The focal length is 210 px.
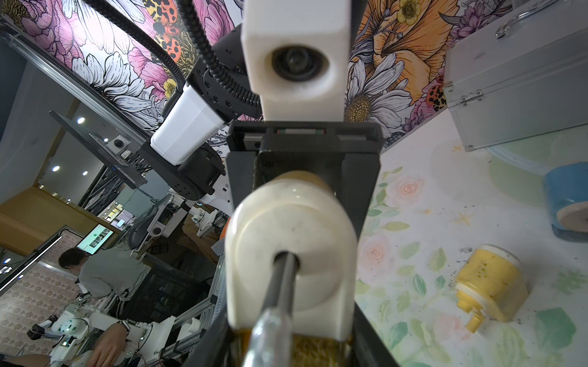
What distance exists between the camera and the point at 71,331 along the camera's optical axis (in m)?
0.695

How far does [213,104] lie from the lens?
0.225 meters

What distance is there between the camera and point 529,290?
27.8 cm

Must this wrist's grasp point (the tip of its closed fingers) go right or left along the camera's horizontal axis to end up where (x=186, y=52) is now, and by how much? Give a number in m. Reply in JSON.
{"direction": "left", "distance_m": 0.278}

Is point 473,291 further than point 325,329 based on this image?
Yes

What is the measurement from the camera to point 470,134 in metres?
0.422

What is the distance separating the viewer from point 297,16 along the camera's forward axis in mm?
62

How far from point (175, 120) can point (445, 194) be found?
1.684 feet

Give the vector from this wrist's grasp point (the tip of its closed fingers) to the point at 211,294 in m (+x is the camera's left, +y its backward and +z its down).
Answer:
(0.310, -0.728, 0.332)

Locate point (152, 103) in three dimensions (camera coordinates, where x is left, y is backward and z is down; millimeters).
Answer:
(415, -628, -253)

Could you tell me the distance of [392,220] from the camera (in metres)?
0.483

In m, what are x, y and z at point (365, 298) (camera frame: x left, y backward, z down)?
(-0.158, -0.420, 0.204)

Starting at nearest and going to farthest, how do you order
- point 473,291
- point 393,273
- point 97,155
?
point 473,291
point 393,273
point 97,155

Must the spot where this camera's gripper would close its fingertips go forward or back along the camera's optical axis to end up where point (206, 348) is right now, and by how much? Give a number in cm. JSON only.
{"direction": "back", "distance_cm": 3.4}

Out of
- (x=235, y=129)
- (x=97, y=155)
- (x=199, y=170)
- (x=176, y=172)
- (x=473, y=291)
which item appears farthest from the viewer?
(x=97, y=155)

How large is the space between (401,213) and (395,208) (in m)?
0.021

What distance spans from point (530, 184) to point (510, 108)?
128 millimetres

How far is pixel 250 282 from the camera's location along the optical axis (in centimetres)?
7.2

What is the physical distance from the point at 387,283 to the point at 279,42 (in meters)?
0.450

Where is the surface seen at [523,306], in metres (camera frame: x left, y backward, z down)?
(-0.313, -0.273, 0.142)

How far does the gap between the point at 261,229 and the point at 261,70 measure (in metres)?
0.056

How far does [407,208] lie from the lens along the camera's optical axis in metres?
0.473

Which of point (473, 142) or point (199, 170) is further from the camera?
point (473, 142)

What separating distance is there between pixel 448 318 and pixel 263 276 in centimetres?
38.7

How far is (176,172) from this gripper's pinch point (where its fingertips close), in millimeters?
328

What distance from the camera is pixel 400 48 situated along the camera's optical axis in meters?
0.548
